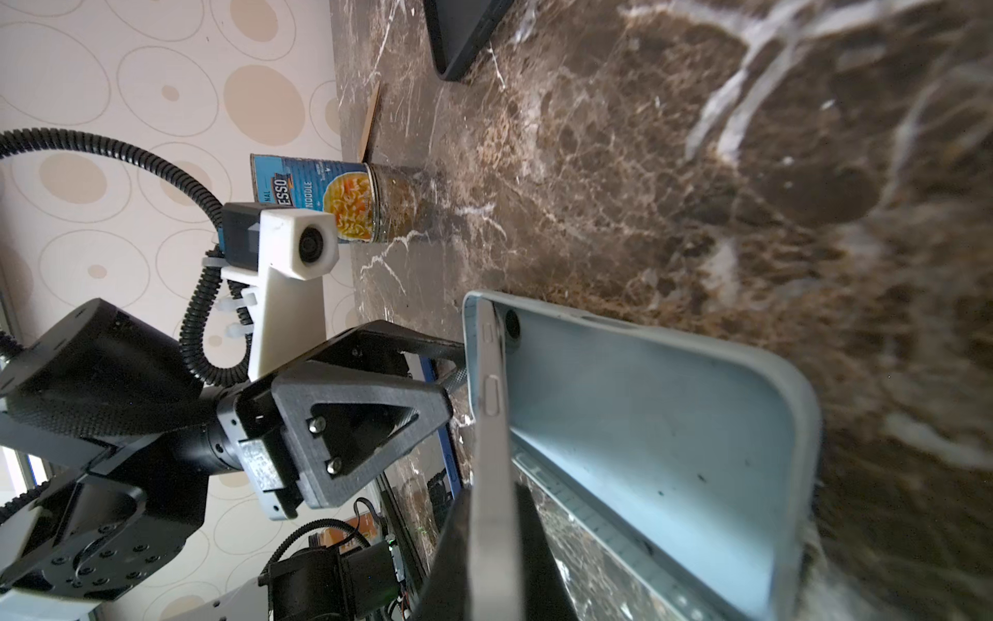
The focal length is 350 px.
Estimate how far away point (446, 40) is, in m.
0.192
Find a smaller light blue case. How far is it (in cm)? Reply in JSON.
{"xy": [667, 425], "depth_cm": 10.1}
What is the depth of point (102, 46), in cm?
44.3
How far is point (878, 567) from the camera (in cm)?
6.8
